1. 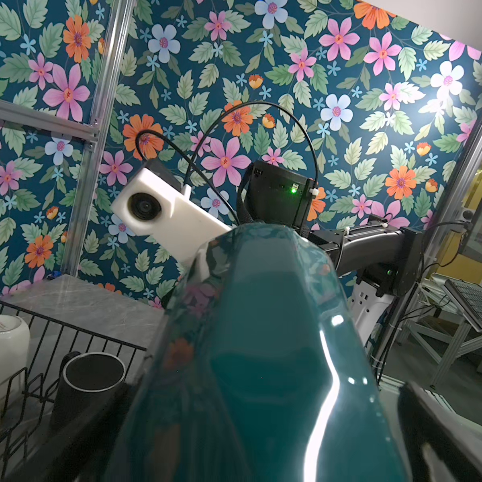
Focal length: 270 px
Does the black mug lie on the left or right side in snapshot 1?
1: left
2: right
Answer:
1
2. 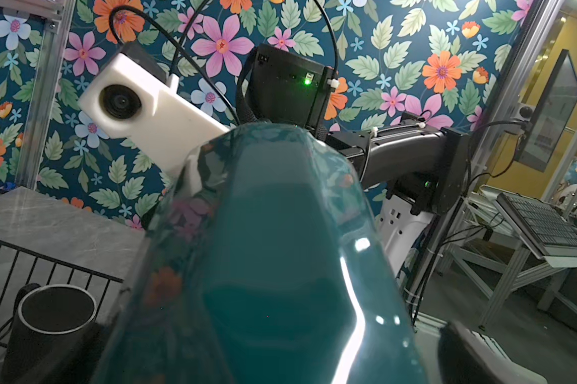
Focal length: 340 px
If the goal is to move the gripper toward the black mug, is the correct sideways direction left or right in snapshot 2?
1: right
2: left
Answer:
2
